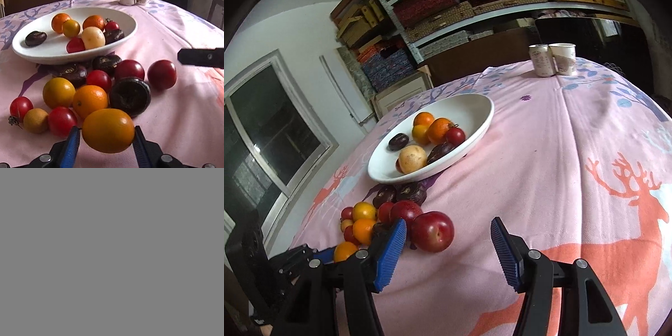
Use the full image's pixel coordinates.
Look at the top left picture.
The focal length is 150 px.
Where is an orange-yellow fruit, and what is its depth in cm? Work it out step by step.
Pixel: (109, 130)
Opposite edges: (82, 130), (134, 131)
Span in the image = √((134 − 82)² + (131 − 130)²) = 52 px
Physical span ≈ 3.8 cm
Depth = focal length × physical span / span in the image = 150 × 3.8 / 52 = 11.0 cm
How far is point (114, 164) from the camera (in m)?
0.124
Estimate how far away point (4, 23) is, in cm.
45.4
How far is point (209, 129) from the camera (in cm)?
13.9
